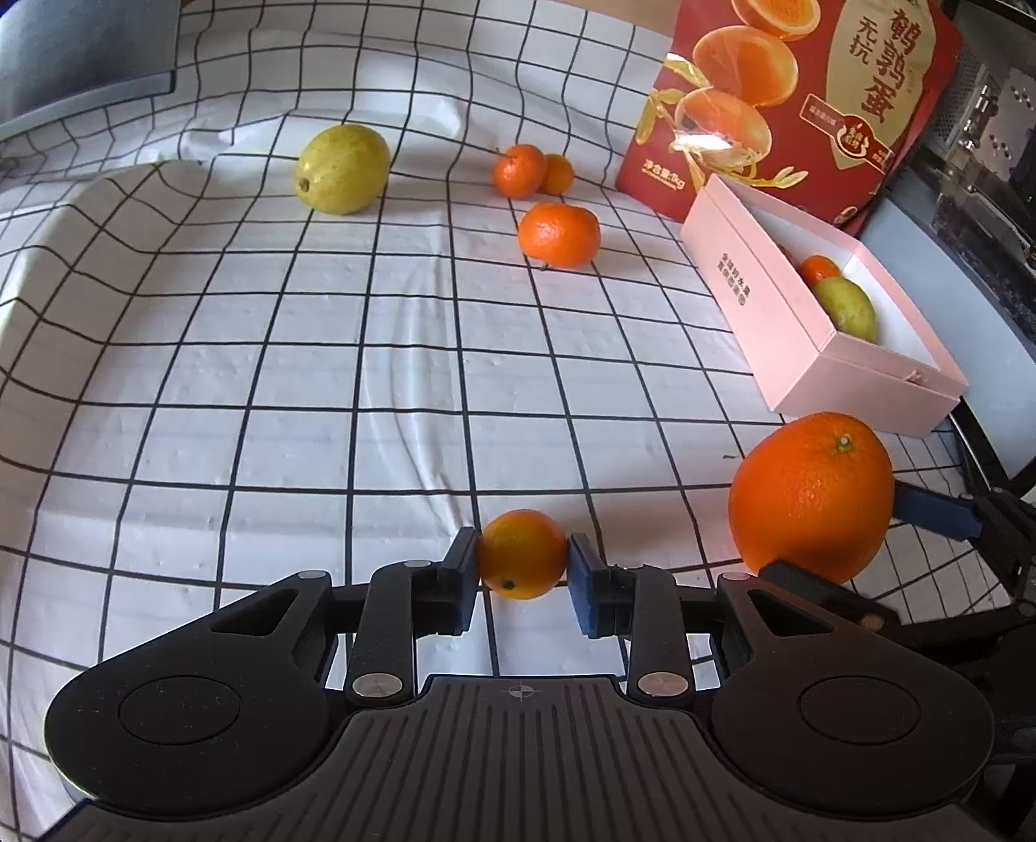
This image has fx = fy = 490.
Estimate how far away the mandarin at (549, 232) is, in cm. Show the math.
Actual size ≈ 5.0 cm
Edges: (518, 225), (600, 244)
Apparent size = √((600 − 518)² + (244 − 225)²) = 84 px
Distance from the camera = focal length × actual size / apparent size = 490 × 5.0 / 84 = 29.2 cm
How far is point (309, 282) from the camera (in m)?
0.240
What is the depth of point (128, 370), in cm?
17.7
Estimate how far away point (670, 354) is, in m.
0.273
